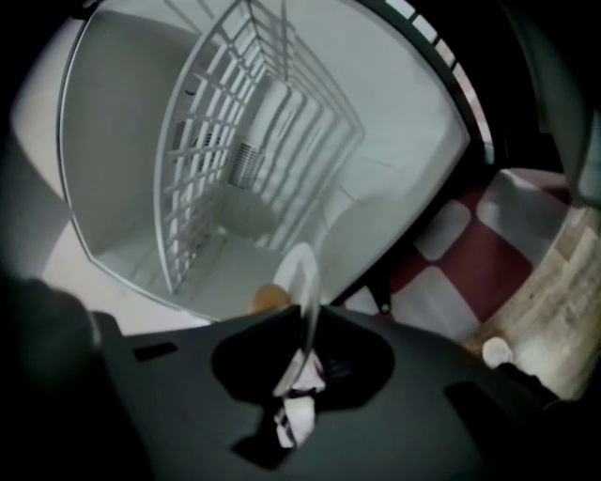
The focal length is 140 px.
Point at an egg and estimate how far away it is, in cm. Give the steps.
Location: (267, 297)
Opposite edges: (252, 300), (288, 294)
Apparent size = √((288 − 252)² + (300 − 294)²) = 36 px
Physical size ≈ 3.5 cm
Distance from the camera = focal length × physical size / apparent size = 140 × 3.5 / 36 = 13.6 cm
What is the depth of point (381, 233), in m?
0.136
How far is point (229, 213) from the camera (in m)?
0.308
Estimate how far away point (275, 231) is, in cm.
34.7
